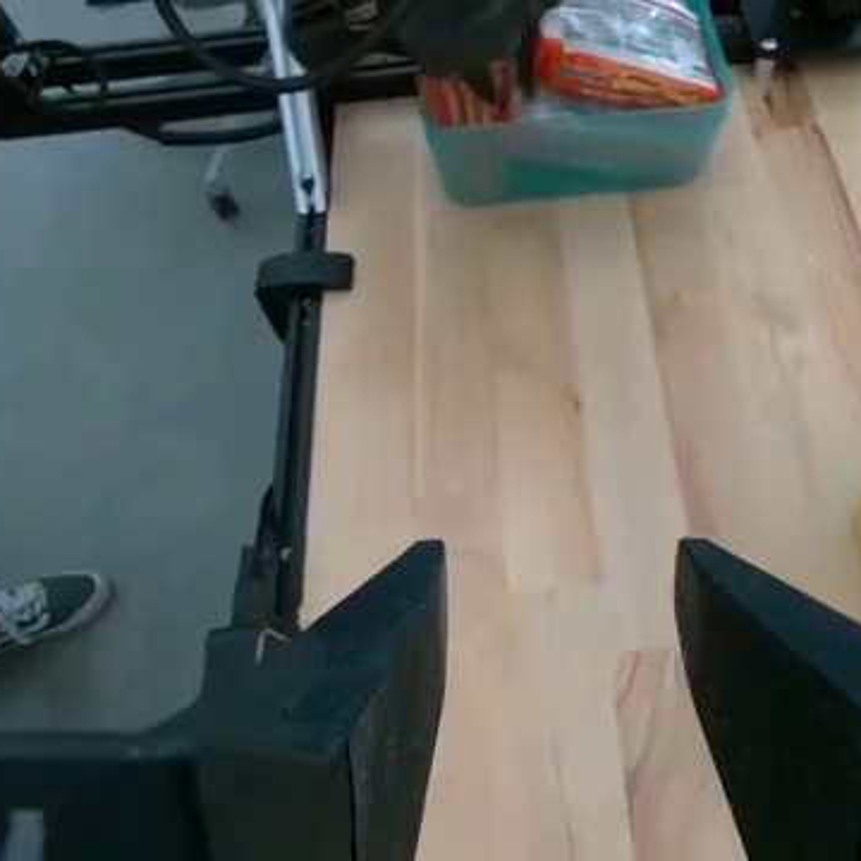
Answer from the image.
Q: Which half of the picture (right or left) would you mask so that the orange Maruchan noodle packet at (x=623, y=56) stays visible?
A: Left.
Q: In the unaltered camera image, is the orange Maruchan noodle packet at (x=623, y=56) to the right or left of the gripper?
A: Right.
